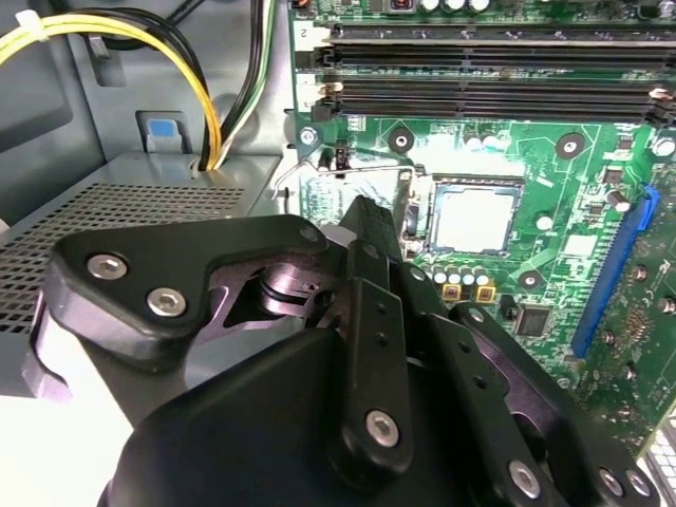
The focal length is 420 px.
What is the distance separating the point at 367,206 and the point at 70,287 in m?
0.107

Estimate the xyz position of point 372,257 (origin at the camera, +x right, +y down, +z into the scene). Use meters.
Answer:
(0.010, 0.002, 0.121)

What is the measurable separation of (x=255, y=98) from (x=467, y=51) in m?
0.090

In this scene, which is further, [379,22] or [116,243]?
[379,22]

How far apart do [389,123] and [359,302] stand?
122 mm

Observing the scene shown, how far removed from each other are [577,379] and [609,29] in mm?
196

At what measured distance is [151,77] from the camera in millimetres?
199

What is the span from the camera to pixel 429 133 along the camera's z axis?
19.0cm

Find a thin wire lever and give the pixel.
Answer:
[338,170]

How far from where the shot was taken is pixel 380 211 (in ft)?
0.521

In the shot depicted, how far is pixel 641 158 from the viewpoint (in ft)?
0.606

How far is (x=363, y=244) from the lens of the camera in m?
0.125

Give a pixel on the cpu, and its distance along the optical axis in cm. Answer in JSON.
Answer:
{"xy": [474, 217], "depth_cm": 20.4}

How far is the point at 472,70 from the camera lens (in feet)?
0.563

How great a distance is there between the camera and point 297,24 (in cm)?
17.1

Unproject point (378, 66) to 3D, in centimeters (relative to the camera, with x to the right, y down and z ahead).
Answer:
(1.7, -7.8, 17.5)

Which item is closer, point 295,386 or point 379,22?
point 295,386

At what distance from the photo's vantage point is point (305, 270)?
110 mm

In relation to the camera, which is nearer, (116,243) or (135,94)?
(116,243)
